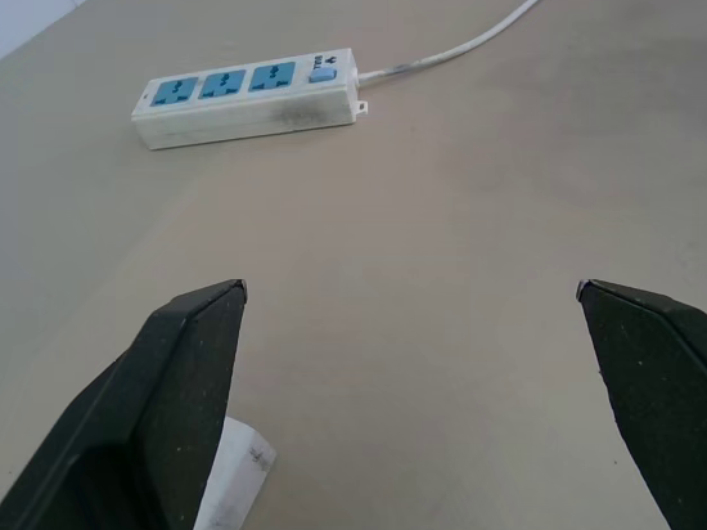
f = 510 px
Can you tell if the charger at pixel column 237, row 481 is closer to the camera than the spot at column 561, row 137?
Yes.
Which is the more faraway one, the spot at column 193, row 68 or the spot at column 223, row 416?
The spot at column 193, row 68.
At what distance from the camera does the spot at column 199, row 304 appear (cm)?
Approximately 8.1cm.
